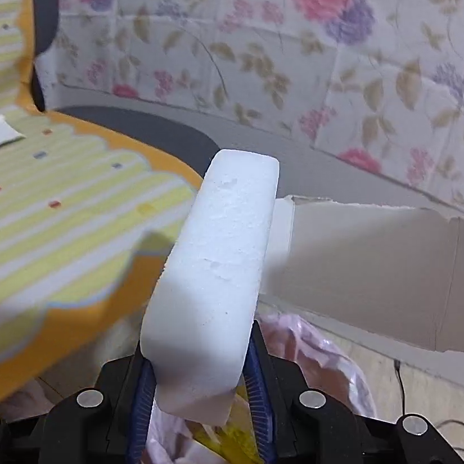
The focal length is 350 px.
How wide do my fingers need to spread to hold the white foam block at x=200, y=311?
About 1.1 inches.

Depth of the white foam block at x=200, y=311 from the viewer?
It's roughly 3.7 inches from the lens.

